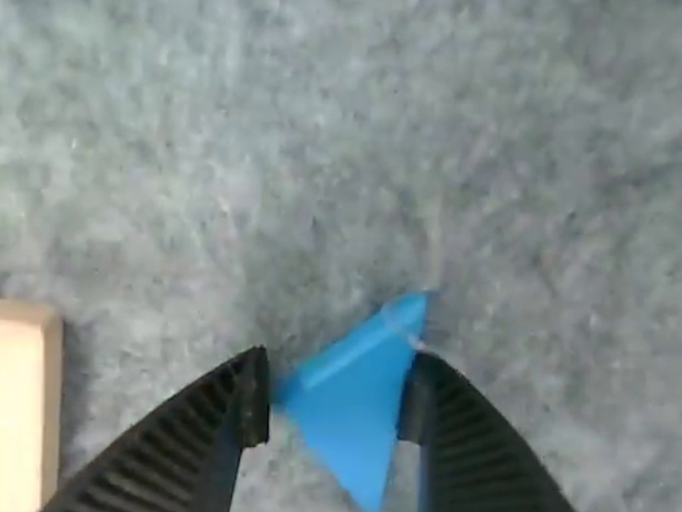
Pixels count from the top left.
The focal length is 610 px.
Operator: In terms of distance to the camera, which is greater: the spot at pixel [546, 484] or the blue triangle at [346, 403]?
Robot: It would be the blue triangle at [346, 403].
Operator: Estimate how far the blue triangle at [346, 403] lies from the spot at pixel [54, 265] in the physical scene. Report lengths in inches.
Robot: I get 2.4 inches.
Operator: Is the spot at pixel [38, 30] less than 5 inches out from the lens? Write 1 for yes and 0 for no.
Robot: 1
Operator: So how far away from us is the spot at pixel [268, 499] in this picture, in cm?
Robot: Around 13.0 centimetres.
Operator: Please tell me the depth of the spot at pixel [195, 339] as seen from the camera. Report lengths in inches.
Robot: 4.7 inches, roughly.
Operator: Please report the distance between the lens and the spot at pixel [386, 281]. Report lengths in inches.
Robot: Looks like 4.6 inches.
